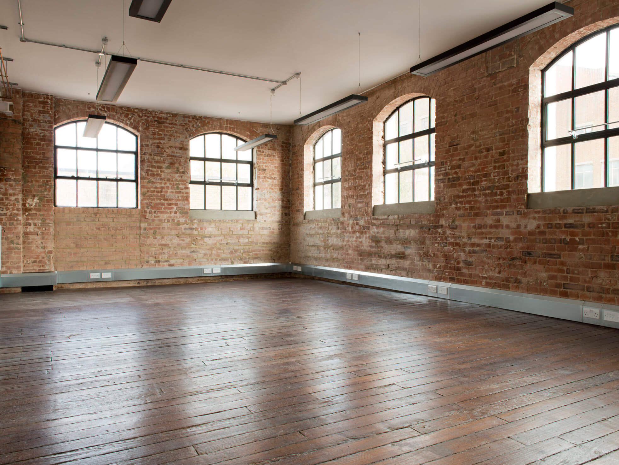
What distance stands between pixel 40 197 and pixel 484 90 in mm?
8552

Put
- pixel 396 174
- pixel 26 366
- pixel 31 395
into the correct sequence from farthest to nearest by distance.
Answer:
pixel 396 174 > pixel 26 366 > pixel 31 395

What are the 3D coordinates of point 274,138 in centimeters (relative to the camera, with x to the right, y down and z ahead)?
(-74, -195, 880)

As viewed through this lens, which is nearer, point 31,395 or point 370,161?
point 31,395

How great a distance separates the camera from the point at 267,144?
11.2 meters

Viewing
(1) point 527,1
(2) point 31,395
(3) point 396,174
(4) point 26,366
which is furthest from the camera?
(3) point 396,174

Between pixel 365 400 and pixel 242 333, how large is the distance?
2184mm

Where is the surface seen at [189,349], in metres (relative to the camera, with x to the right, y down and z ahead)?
(-1.17, 1.14, 4.11)

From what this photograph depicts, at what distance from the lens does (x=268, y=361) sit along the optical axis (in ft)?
12.1

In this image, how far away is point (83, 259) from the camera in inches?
355

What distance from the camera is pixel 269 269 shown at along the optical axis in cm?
1095

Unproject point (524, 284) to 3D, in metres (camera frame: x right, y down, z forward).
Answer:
(2.92, 0.71, 5.72)

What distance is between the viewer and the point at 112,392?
3.00 meters

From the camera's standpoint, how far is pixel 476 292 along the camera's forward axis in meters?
6.34

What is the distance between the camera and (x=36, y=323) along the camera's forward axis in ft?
17.4

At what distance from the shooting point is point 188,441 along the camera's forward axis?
2274 mm

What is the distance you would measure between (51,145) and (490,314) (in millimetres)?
8778

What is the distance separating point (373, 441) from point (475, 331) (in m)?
2.91

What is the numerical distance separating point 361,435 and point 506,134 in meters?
5.11

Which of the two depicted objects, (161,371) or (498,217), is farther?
(498,217)

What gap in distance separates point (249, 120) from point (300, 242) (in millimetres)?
3393

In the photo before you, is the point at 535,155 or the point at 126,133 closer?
the point at 535,155

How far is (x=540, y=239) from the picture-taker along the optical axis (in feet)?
18.2
